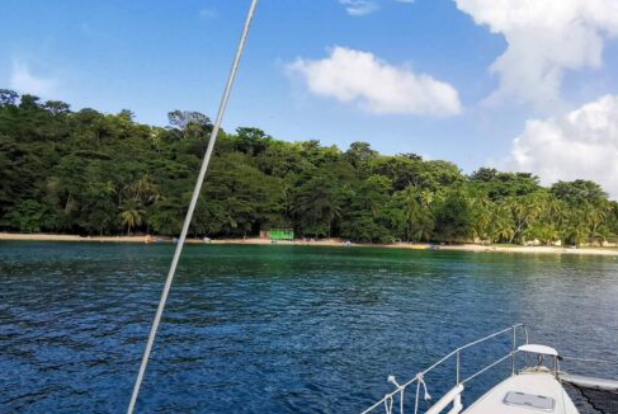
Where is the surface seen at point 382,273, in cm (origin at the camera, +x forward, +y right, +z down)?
(4850, 788, 706)

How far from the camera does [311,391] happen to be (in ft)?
44.1

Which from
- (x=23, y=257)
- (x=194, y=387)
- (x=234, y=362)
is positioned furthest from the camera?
(x=23, y=257)

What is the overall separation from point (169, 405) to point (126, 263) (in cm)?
4143

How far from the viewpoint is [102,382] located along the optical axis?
47.1 ft

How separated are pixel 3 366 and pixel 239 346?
7536mm

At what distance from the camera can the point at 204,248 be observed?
79.9 m

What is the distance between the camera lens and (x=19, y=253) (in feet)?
190

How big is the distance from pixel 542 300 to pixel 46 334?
29881 mm

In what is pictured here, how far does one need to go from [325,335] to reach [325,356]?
330 cm

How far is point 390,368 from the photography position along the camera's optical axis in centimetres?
1571

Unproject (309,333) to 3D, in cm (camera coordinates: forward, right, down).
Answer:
(2100, 8, 570)

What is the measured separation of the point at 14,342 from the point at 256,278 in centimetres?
2300

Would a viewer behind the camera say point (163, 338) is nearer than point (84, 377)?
No

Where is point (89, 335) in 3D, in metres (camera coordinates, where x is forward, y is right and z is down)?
(20.16, -8.93, 5.34)

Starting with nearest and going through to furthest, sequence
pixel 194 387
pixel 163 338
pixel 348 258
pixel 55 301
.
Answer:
pixel 194 387 → pixel 163 338 → pixel 55 301 → pixel 348 258

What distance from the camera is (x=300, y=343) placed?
19.1 m

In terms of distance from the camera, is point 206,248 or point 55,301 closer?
point 55,301

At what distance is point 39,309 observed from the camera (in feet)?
83.4

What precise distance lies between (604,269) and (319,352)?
57849mm

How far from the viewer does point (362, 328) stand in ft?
72.9

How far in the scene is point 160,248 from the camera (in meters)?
78.1

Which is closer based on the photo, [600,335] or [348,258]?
[600,335]
